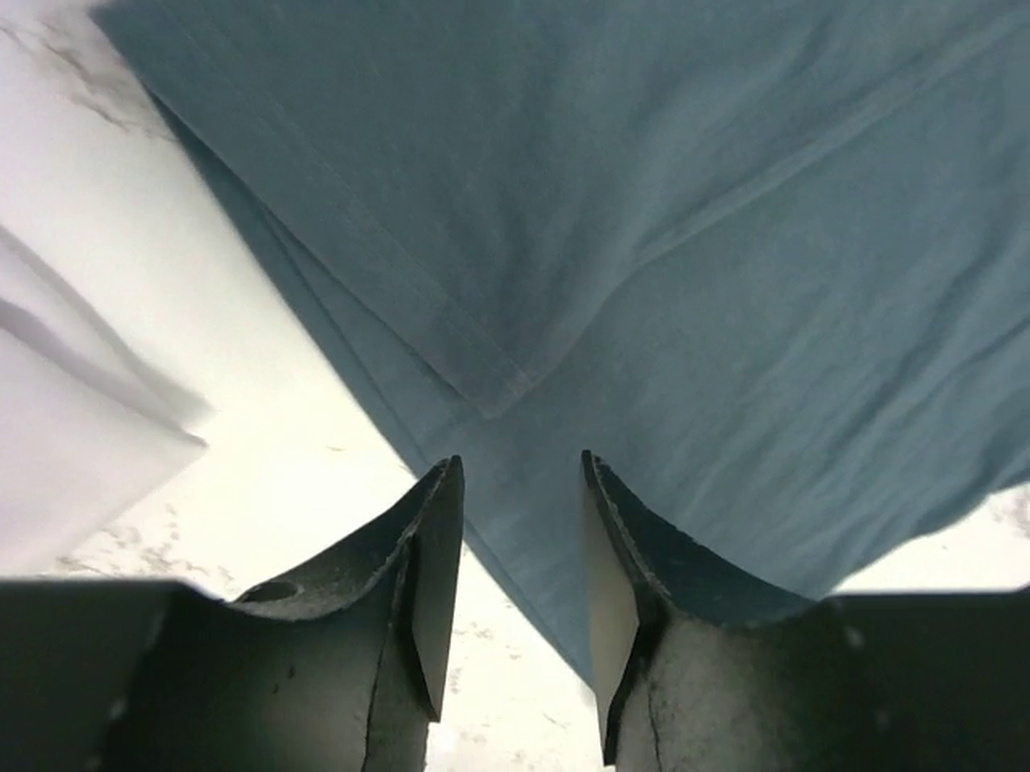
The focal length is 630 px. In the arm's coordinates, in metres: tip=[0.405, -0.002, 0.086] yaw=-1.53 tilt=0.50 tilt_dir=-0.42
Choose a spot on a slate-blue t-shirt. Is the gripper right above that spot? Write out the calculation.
Slate-blue t-shirt: at (676, 242)
Where the gripper would land: (467, 353)
Error right in the image ≈ 0.074 m
Error up in the image ≈ 0.034 m
Image right, in the arm's axes = (cos(yaw), sin(yaw)) = (cos(-1.53), sin(-1.53)) = (0.041, -0.999)
Image up, in the arm's axes = (-sin(yaw), cos(yaw)) = (0.999, 0.041)
Move = error right × image right + error up × image up = 0.074 × (0.041, -0.999) + 0.034 × (0.999, 0.041) = (0.037, -0.073) m
New position = tip + move = (0.405, -0.002) + (0.037, -0.073) = (0.442, -0.075) m
Distance to move = √(0.037² + (-0.073)²) = 0.082 m
Lined up (within 0.02 m)? 0.082 ≥ 0.02, so no
